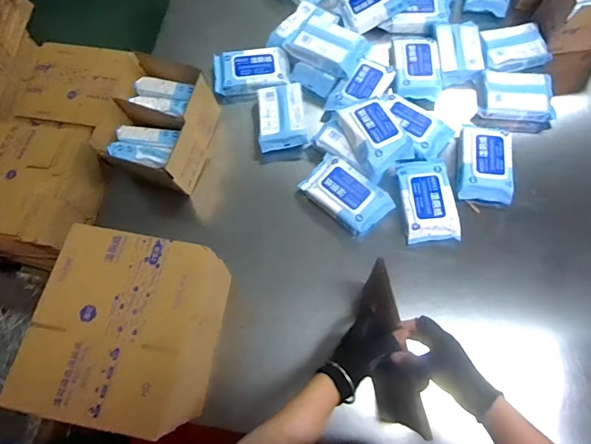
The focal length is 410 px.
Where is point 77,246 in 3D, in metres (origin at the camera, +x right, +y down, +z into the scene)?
(-0.317, 0.035, 0.594)

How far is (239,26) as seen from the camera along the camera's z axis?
3.370 feet

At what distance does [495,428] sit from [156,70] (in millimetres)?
880

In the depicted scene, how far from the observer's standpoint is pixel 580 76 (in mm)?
1085

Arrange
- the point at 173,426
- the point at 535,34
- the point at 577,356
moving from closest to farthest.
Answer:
the point at 173,426, the point at 577,356, the point at 535,34

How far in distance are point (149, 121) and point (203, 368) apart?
48.7cm

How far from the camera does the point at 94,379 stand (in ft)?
1.76

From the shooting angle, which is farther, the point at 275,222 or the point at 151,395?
the point at 275,222

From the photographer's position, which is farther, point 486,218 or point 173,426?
point 486,218

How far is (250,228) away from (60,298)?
0.44m

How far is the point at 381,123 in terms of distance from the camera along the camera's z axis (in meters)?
0.85

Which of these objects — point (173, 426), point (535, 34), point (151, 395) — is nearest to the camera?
point (151, 395)

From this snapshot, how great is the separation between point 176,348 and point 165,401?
7.6cm

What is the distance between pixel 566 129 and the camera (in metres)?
0.96

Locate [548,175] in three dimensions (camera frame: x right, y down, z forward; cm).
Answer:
(56.5, -10.5, 91.2)

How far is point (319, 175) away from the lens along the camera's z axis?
2.882 ft

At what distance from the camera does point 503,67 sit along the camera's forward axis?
96.9cm

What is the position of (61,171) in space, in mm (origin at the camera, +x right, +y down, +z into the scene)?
(-499, -108, 872)

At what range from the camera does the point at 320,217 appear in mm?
874

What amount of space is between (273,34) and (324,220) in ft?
1.61

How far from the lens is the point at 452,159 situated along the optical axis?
88.6 centimetres

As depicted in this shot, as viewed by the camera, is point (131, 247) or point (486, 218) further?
point (486, 218)

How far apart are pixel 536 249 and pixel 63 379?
88.0cm
